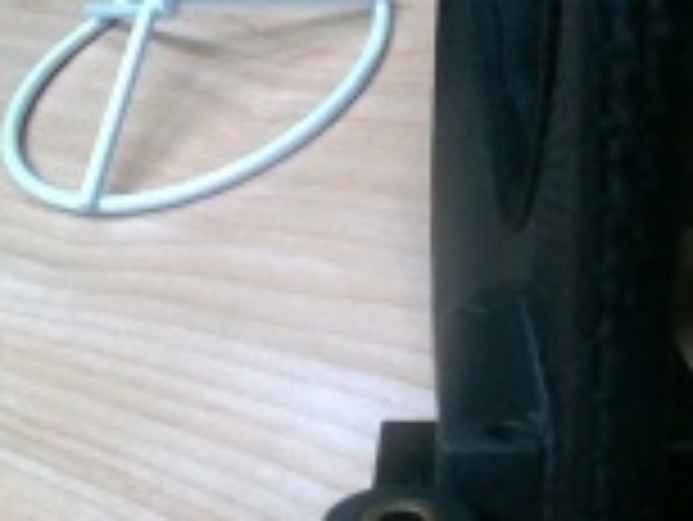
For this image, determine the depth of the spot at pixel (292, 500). 20.9 cm
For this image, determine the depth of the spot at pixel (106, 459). 23.4 cm
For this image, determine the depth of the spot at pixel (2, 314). 28.6 cm
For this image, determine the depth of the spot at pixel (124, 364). 25.5 cm
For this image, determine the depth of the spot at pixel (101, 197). 30.1 cm
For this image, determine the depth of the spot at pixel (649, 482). 6.3 cm
